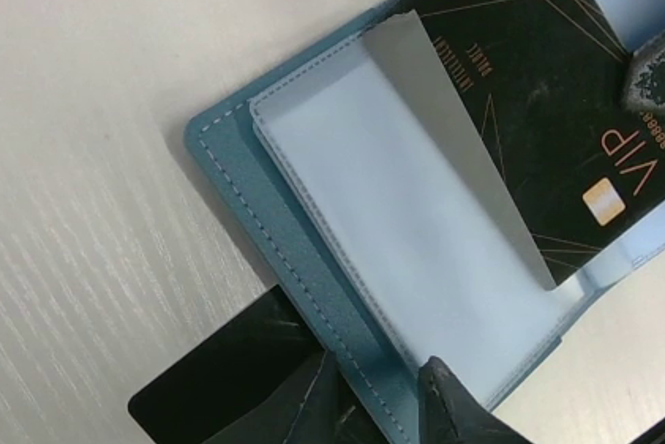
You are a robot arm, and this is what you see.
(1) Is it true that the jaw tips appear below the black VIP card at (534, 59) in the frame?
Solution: yes
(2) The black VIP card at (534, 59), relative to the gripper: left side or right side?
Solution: right
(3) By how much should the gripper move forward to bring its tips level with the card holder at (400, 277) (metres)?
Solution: 0.024 metres
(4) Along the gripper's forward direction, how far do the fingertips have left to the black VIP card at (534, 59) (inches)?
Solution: 2.5 inches
